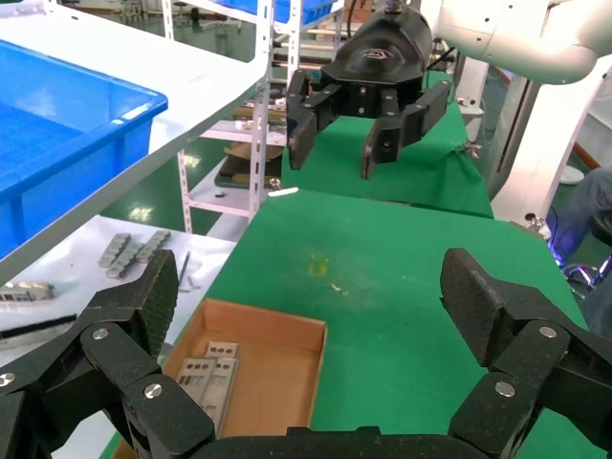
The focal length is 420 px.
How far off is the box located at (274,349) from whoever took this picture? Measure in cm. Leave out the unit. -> 58.2
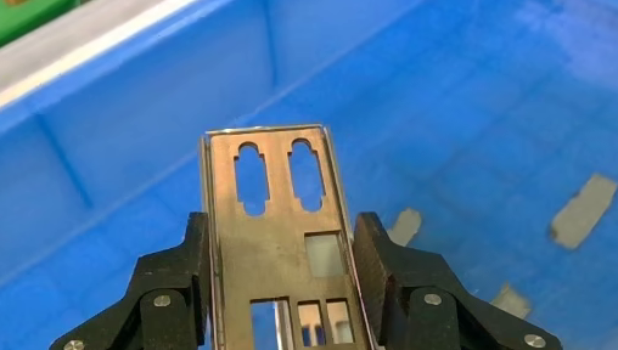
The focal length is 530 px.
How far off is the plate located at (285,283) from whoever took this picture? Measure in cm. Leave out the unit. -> 15.7
